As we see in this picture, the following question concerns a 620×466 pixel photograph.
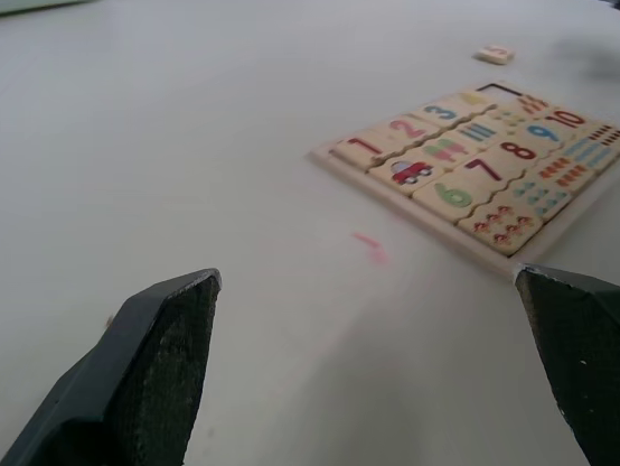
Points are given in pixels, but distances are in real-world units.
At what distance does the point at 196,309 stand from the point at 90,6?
453 mm

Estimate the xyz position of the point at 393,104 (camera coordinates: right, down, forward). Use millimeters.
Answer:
(58, -89, 306)

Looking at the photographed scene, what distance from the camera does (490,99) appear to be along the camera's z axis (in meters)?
0.320

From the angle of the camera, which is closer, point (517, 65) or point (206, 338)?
point (206, 338)

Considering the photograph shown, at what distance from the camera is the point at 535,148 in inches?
10.43

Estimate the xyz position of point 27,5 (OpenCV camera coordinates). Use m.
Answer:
(-0.248, -0.200, 0.396)

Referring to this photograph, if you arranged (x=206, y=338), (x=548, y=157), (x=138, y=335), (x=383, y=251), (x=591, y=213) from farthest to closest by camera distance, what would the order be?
(x=548, y=157)
(x=591, y=213)
(x=383, y=251)
(x=206, y=338)
(x=138, y=335)

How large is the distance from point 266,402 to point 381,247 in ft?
0.282

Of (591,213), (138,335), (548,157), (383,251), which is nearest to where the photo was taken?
(138,335)

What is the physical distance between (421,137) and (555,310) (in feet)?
0.643

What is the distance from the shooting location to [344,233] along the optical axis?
0.198m

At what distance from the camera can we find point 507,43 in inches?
17.46

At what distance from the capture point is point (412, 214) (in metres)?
0.211

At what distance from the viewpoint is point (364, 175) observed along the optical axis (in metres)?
0.233

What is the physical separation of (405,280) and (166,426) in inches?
4.92

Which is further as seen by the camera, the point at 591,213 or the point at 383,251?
the point at 591,213

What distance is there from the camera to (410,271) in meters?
0.183

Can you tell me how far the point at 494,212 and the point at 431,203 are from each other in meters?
0.031

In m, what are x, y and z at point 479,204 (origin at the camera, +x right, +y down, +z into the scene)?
(0.085, -0.014, 0.217)

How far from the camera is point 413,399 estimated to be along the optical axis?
0.139 metres

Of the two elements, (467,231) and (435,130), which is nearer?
(467,231)

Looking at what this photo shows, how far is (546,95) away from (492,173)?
6.19 inches

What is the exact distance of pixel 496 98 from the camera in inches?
12.93
